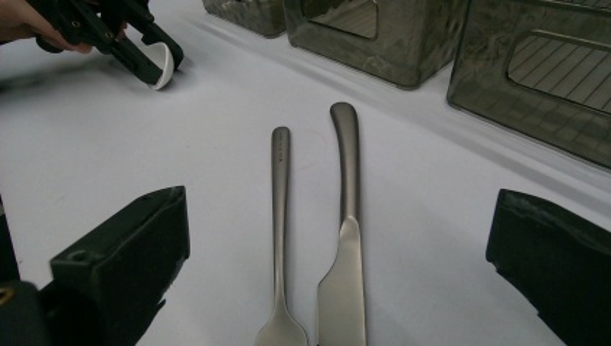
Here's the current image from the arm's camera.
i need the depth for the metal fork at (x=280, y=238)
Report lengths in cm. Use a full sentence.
Looking through the camera, the metal fork at (x=280, y=238) is about 16.8 cm away.

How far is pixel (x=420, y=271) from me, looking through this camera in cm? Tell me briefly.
The depth of pixel (x=420, y=271) is 14.7 cm.

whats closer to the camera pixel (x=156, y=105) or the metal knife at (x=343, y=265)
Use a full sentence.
In the depth comparison of pixel (x=156, y=105) and the metal knife at (x=343, y=265), the closer one is the metal knife at (x=343, y=265).

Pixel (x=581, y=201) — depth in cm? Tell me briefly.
Pixel (x=581, y=201) sits 15.9 cm from the camera.

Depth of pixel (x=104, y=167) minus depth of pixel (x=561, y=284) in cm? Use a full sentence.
Pixel (x=104, y=167) is more remote from the camera than pixel (x=561, y=284) by 16.2 cm.

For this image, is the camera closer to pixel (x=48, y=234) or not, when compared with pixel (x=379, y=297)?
No.

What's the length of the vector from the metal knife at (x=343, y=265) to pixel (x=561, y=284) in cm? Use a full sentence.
The 3D distance between the metal knife at (x=343, y=265) and pixel (x=561, y=284) comes to 9.6 cm.

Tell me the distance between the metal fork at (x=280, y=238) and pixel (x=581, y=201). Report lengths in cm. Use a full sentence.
Taking depth into account, the metal fork at (x=280, y=238) and pixel (x=581, y=201) are 15.6 cm apart.

